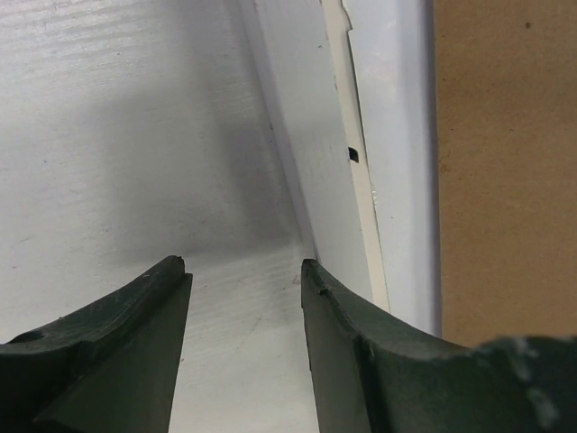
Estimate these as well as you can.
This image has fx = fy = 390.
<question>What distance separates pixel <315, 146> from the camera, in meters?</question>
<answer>0.135 m</answer>
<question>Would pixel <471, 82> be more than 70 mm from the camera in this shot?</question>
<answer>yes</answer>
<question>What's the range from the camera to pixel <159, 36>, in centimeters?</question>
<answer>11.6 cm</answer>
